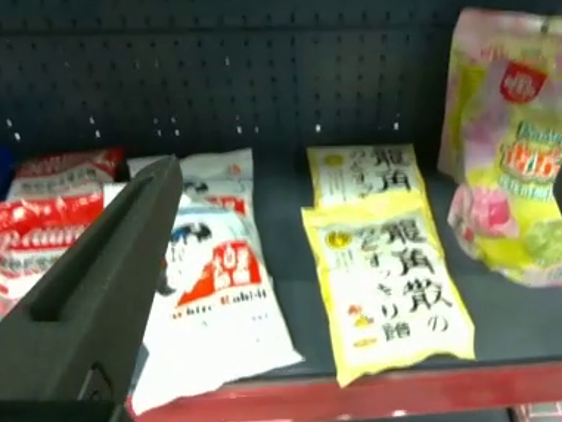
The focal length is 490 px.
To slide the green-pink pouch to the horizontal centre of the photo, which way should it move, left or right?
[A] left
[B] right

A

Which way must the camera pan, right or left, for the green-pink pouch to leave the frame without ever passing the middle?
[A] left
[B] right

A

